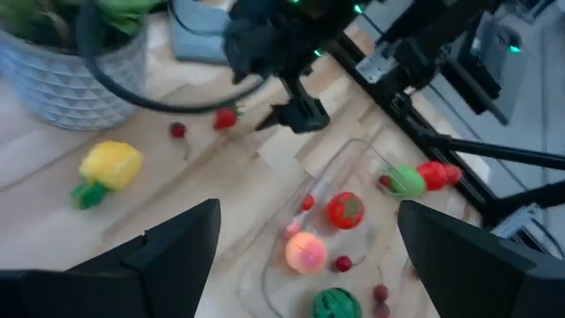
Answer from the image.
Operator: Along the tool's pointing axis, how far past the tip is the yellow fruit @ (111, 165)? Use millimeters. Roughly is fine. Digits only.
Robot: 178
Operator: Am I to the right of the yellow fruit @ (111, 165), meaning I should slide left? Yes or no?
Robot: Yes.
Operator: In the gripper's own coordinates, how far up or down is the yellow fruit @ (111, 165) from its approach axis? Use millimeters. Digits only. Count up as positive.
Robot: -49
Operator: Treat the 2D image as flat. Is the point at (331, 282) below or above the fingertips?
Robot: Below.
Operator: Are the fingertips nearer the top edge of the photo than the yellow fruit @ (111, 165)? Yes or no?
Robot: No.
